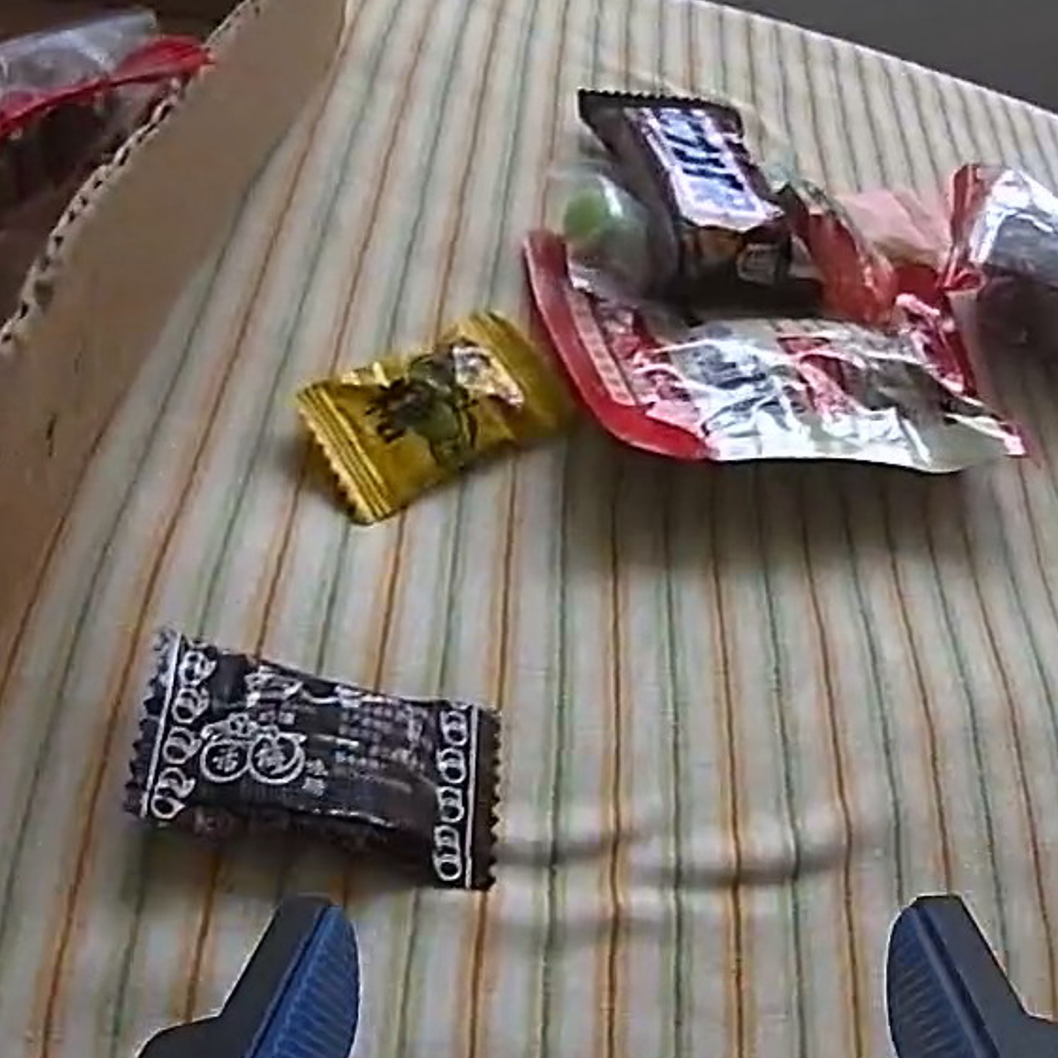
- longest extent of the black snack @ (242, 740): 5.1 centimetres
